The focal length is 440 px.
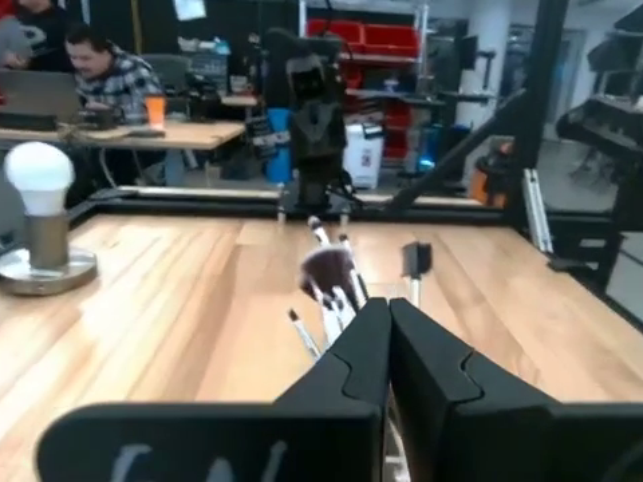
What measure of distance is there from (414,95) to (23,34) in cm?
297.6

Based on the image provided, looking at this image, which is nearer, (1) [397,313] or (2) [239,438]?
(2) [239,438]

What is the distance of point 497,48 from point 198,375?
4371 millimetres

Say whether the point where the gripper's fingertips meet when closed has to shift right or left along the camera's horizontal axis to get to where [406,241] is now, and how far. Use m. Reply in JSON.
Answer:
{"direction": "right", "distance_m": 0.119}

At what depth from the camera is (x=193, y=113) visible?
8.452 feet

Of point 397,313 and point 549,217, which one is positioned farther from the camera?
point 549,217

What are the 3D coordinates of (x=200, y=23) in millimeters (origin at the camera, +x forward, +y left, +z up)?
(3908, 1065, 1923)

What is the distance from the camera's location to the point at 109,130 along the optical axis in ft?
6.545

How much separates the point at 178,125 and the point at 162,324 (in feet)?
6.901

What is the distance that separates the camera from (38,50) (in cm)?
233.6

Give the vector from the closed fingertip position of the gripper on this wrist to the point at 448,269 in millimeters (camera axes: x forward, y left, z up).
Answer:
(481, -158, -20)

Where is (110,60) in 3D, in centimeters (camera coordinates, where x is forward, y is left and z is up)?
(230.2, 108.2, 92.7)

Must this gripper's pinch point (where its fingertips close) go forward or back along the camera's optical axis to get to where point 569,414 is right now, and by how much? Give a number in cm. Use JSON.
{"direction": "back", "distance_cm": 7.5}

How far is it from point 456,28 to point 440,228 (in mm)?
3951

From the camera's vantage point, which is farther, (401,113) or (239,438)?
(401,113)

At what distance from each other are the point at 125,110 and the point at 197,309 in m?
2.065

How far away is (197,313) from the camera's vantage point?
0.463 meters

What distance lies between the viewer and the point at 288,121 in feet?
1.827

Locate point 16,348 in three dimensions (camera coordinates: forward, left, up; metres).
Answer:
(0.400, 0.270, -0.096)

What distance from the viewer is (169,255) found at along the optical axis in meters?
0.604

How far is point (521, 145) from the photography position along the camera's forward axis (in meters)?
0.718

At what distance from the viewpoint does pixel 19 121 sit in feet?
6.328

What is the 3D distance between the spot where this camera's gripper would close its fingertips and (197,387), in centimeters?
29.1

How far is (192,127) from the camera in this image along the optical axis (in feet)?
7.469

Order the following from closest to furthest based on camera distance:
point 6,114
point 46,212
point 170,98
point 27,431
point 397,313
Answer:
1. point 397,313
2. point 27,431
3. point 46,212
4. point 6,114
5. point 170,98

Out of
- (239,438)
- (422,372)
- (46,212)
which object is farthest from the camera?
(46,212)

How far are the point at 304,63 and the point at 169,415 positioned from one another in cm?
57.1
